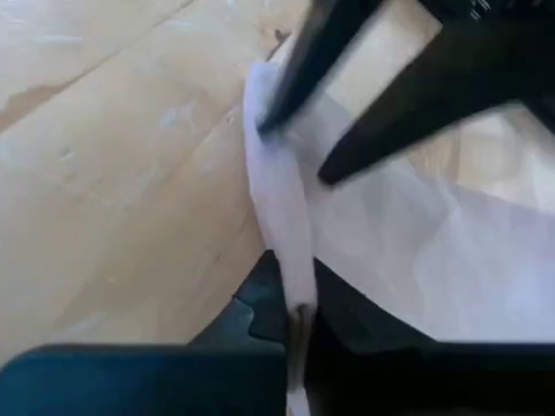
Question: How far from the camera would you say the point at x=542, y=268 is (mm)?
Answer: 227

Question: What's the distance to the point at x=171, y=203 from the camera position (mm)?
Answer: 106

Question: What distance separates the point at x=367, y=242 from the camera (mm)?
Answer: 151

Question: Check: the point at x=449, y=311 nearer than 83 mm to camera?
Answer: nope

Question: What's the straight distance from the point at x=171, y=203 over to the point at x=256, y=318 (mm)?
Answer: 53

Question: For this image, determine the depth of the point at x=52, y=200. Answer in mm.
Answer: 91

